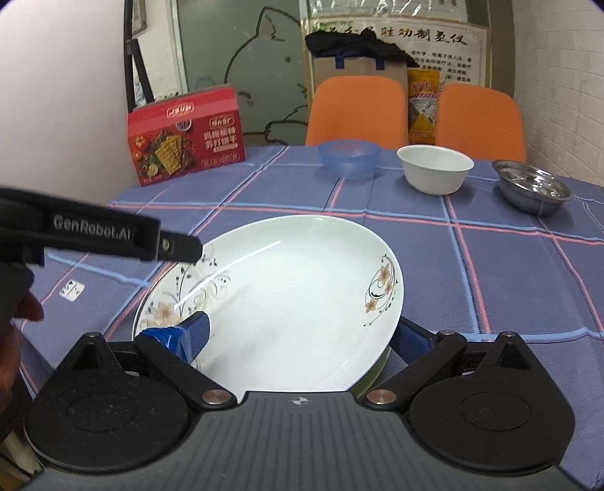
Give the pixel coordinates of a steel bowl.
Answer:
(533,186)

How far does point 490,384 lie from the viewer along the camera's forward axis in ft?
0.17

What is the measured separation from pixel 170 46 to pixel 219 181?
5.371 ft

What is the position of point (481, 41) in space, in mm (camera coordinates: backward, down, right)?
(-857, -970, 846)

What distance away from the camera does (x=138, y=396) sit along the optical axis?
49 millimetres

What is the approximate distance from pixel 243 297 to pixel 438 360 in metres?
0.14

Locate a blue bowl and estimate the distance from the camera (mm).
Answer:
(348, 159), 383 mm

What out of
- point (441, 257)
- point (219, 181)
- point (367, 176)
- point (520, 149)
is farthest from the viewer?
point (520, 149)

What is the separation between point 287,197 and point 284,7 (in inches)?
53.89

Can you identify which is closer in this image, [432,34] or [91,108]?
[91,108]

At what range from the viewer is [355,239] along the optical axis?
0.17 meters

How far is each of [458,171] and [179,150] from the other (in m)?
0.47

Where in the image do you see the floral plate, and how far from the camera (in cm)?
(286,302), 18.2 cm

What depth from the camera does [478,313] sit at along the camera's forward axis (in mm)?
188

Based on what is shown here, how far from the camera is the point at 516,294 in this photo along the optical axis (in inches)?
7.67

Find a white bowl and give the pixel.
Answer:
[433,168]

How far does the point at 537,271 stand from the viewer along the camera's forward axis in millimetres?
211

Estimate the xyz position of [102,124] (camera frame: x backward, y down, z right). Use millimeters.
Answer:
(-532, -308, -507)

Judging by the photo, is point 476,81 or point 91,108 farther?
point 476,81

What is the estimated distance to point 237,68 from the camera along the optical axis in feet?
4.44

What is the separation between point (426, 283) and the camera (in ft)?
0.73
